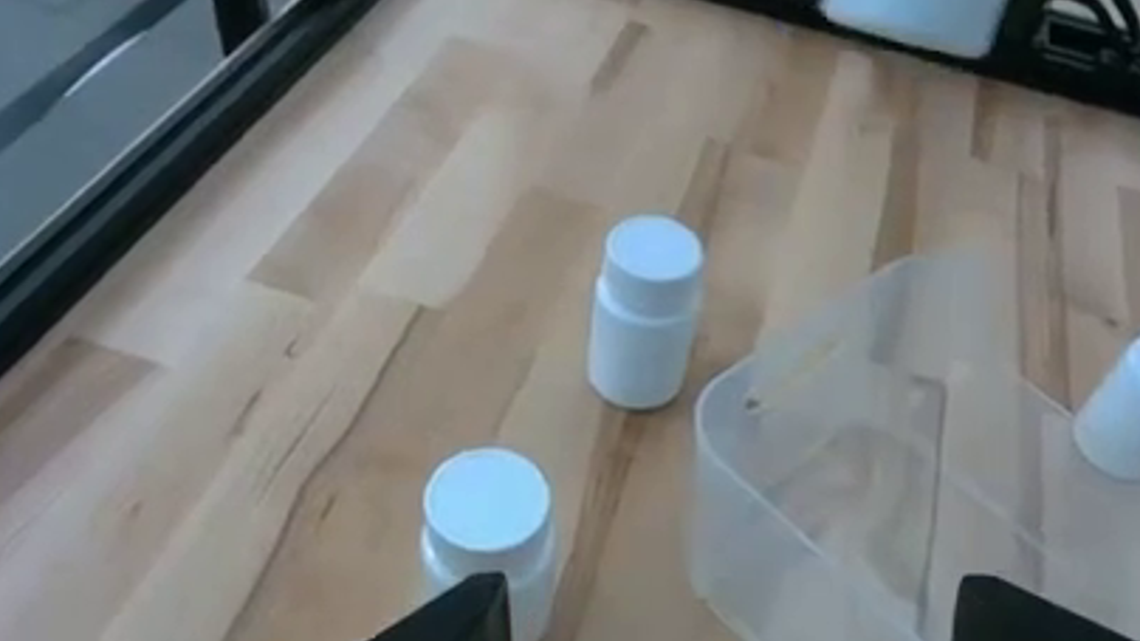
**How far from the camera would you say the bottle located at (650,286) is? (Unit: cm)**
33.9 centimetres.

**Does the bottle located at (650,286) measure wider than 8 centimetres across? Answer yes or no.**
No.

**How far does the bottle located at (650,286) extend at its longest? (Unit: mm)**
81 millimetres.

